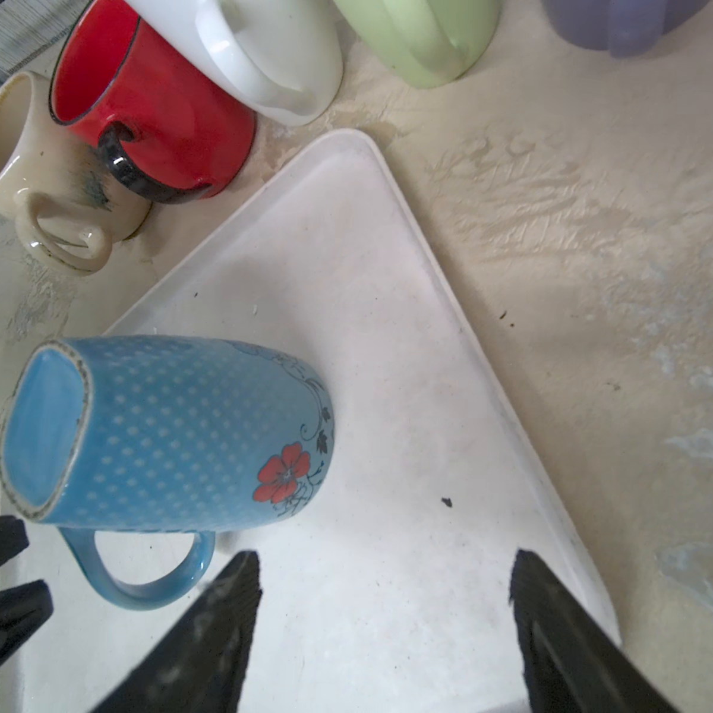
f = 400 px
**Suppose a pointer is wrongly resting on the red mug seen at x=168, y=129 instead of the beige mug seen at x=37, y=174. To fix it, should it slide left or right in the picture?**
left

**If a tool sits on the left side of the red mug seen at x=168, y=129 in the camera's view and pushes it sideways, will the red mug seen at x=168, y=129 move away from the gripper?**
no

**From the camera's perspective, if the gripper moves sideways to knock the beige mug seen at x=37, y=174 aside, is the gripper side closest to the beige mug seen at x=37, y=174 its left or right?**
left

